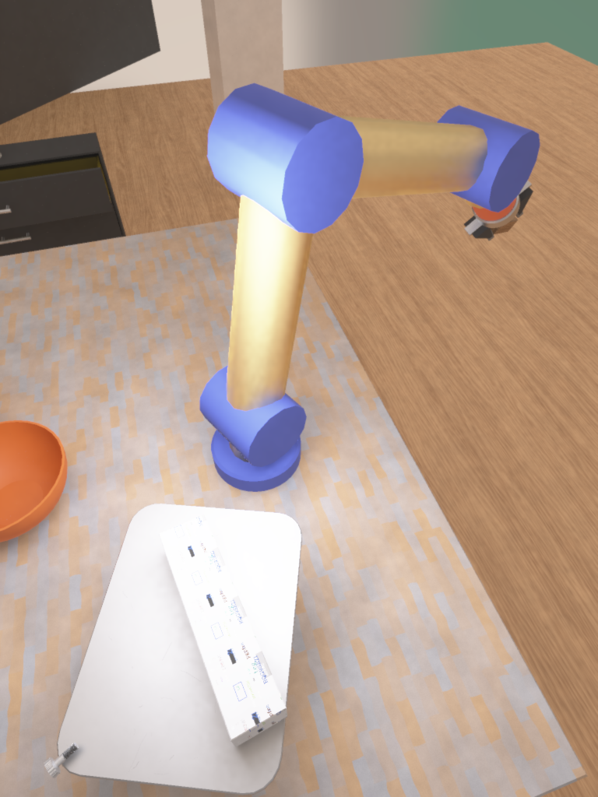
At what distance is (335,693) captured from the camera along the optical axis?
1.771 ft

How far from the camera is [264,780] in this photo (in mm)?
396

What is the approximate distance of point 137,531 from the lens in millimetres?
534

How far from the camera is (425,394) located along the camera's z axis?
6.450 feet

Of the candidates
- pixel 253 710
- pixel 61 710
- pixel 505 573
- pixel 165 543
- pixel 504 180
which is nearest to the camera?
pixel 253 710

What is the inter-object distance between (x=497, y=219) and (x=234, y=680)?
2.303 ft

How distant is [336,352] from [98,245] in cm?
60.5

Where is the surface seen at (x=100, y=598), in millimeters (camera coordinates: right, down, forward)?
(-237, 240, 606)

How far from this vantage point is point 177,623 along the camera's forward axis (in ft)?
1.553

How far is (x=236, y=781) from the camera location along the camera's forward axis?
39.6 cm

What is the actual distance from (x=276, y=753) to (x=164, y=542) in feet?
0.661

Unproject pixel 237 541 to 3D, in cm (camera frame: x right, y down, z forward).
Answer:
(-6.4, 14.9, 52.6)

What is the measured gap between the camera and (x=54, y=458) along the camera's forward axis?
0.702 m

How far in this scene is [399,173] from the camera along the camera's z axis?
1.682ft

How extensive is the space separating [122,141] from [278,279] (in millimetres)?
3630

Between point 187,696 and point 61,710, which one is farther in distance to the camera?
point 61,710
